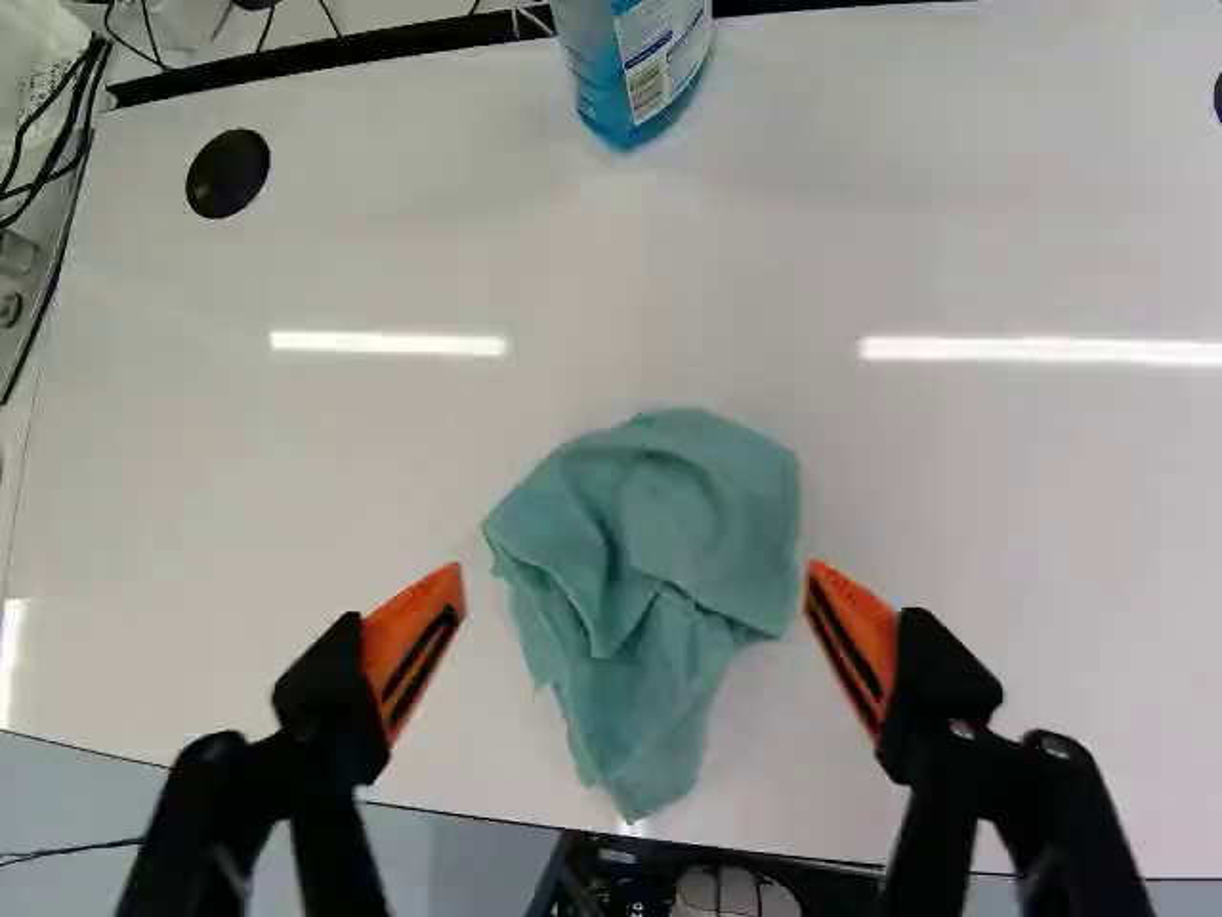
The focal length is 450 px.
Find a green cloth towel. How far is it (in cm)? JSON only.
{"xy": [642, 549], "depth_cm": 25.9}
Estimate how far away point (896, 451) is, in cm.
29.5
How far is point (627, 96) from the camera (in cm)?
30.0
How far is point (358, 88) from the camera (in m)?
0.384
